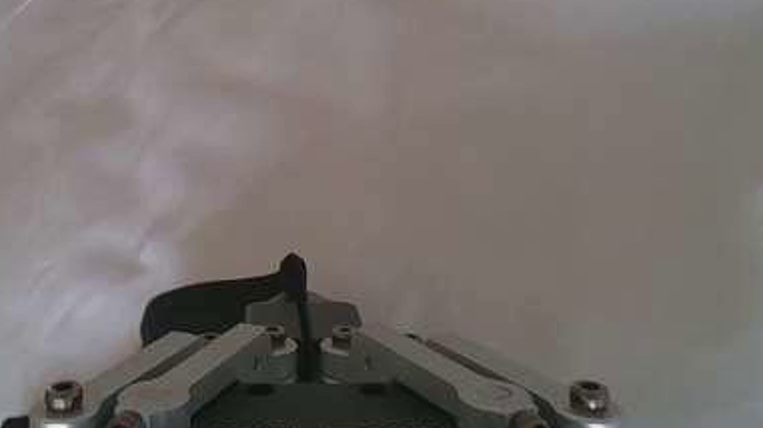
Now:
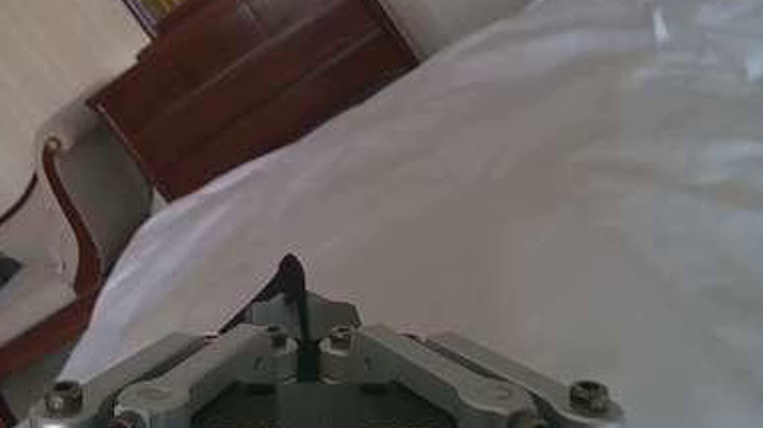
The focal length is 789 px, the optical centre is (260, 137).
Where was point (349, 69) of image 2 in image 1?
out of view
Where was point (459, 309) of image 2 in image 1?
[122, 1]
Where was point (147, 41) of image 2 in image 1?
out of view
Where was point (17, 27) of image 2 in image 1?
out of view
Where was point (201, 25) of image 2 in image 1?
out of view
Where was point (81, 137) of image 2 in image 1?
out of view
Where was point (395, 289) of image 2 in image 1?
[77, 9]
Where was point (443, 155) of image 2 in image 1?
out of view
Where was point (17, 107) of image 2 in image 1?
out of view
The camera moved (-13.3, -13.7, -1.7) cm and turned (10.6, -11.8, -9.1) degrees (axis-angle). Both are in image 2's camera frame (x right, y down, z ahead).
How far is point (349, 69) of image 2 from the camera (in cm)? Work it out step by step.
Same point in image 1: out of view, so can't triangulate
Depth by eye ≈ 293.8 cm
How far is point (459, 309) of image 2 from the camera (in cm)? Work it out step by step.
Same point in image 1: (122, 1)
Lens distortion: small
Corrected for the turn = (122, 1) rotated by (-10.6, 11.8, 9.1) degrees = (298, 142)
Shift in y = 142 − 309 = -167 px
Pixels from centre = 142 − 137 = 5 px
Depth = (focal length × move down − pixels from centre × move ahead) ÷ shift = (789 × (-13.7) − 5 × (-1.7)) ÷ (-167) = (-10809.3 − (-8.5)) ÷ (-167) = -10800.8 ÷ (-167) = 64.7 cm
